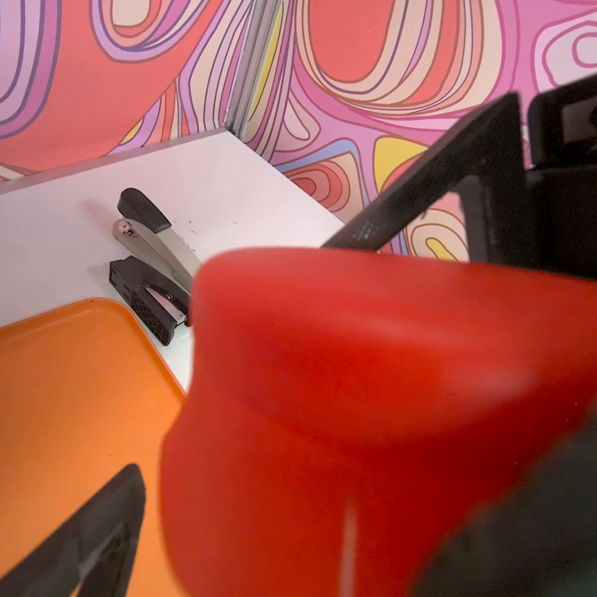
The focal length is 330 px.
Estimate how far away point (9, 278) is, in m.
0.342
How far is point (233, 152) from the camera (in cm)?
66.7
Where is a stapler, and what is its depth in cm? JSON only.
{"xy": [153, 276], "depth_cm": 38.0}
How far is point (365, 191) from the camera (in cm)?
69.0
